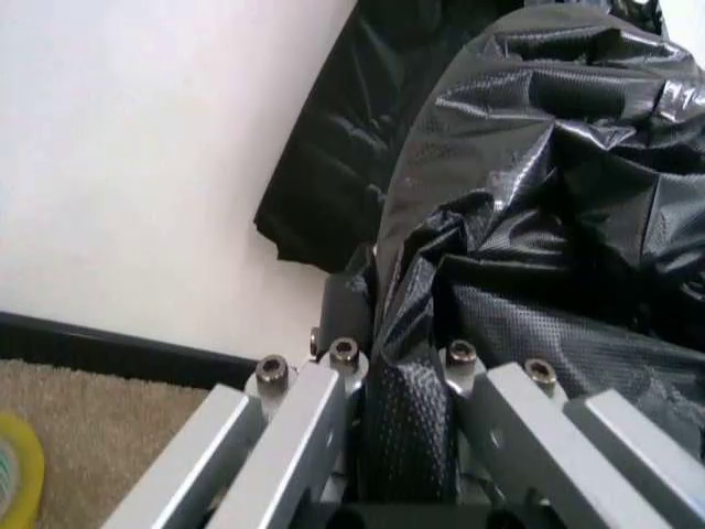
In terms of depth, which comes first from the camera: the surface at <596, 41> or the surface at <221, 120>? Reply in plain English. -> the surface at <596, 41>
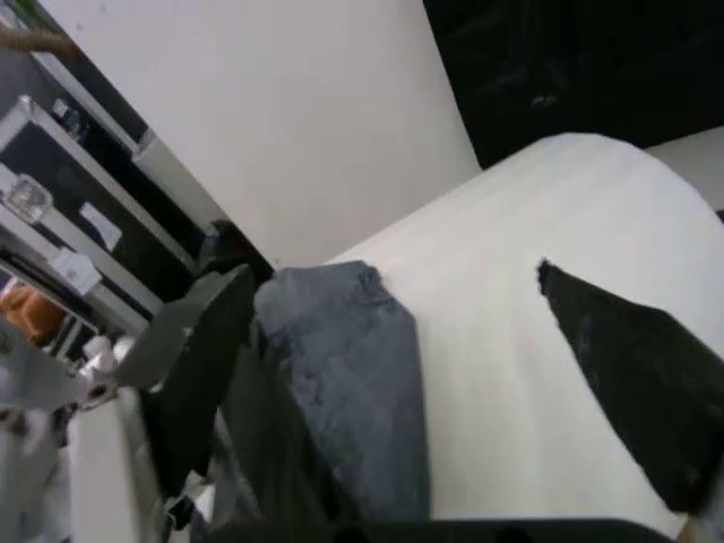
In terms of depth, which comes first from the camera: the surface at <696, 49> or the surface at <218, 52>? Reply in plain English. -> the surface at <696, 49>
